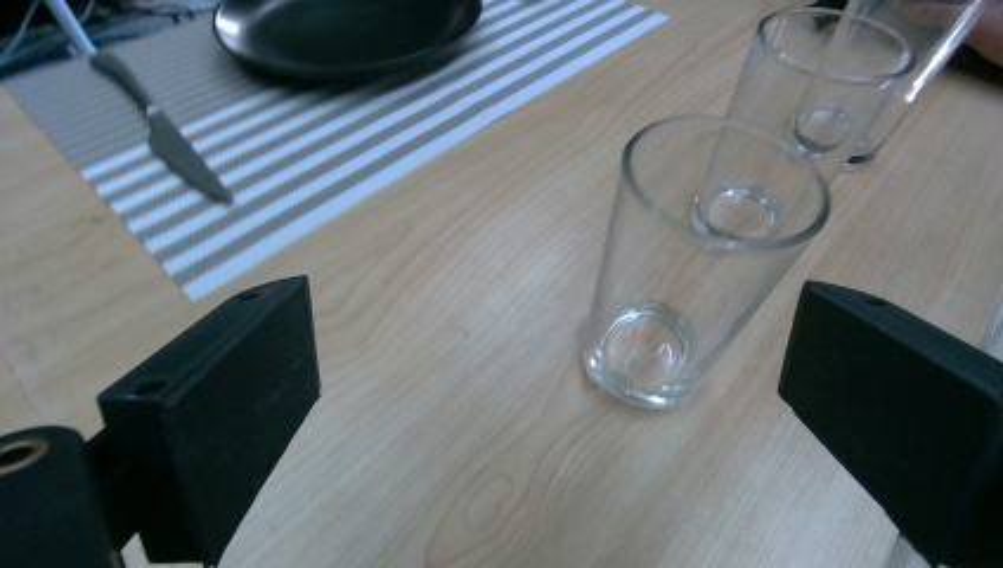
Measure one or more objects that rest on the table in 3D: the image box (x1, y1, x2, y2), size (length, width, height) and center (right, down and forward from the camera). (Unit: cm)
clear drinking glass: [580, 116, 830, 409], [6.2, 6.1, 11.2], [6.8, 0.1, 20.2] cm

